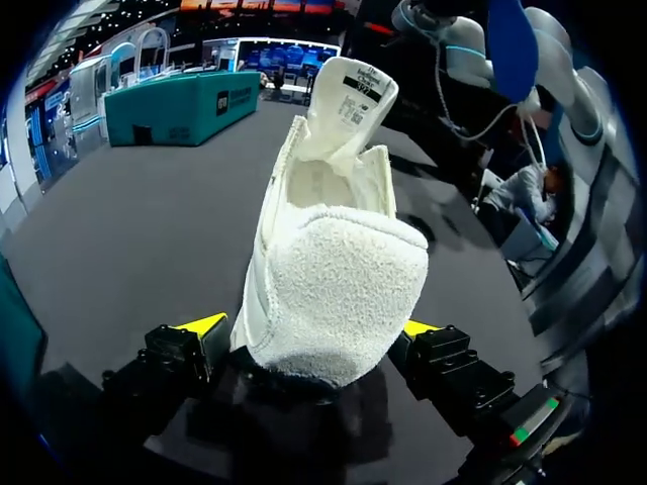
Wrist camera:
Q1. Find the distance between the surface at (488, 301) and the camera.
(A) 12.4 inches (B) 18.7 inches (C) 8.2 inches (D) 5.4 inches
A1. C

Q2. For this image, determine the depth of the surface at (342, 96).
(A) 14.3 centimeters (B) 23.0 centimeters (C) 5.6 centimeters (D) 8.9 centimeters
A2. A

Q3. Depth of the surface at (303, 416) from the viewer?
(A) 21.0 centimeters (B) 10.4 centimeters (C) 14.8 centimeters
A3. B

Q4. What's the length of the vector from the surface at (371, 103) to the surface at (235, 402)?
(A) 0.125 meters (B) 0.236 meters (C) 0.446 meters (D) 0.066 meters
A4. B

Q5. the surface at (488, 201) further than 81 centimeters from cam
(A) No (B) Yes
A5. B

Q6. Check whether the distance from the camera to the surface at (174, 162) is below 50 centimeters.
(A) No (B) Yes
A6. B

